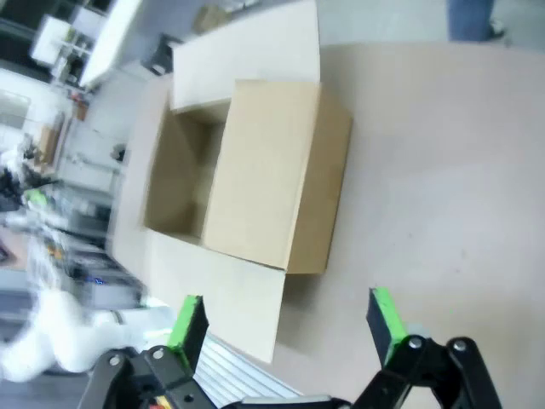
The point at (516, 173) lies at roughly 30.1 cm from the camera.
The picture puts the point at (467, 28) at a depth of 85.0 cm.
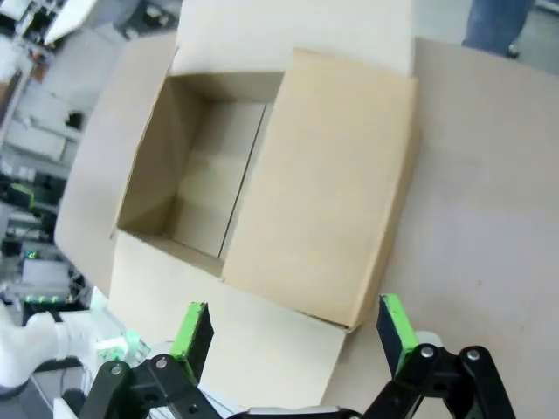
The point at (51, 30) lies at roughly 127.8 cm from the camera.
The picture puts the point at (264, 53) at a depth of 34.5 cm.
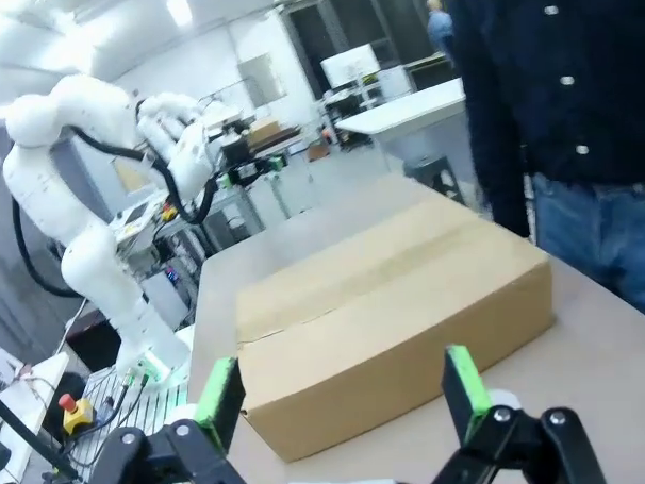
The point at (109, 279) lies at roughly 71.0 cm from the camera.
The picture puts the point at (332, 117) at a depth of 554.5 cm.
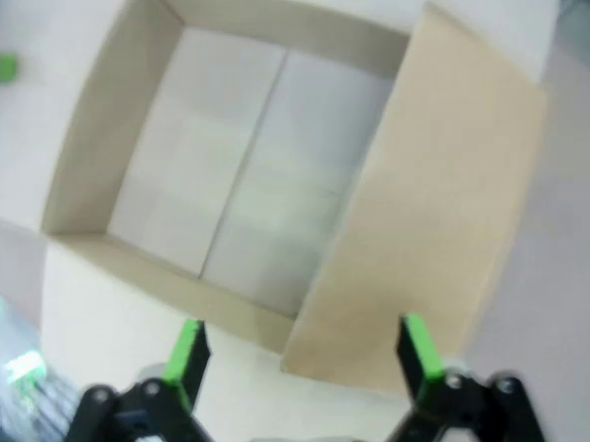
The point at (500, 403) lies at roughly 7.9 cm from the camera.
The picture puts the point at (107, 140) at a depth of 31.0 cm.
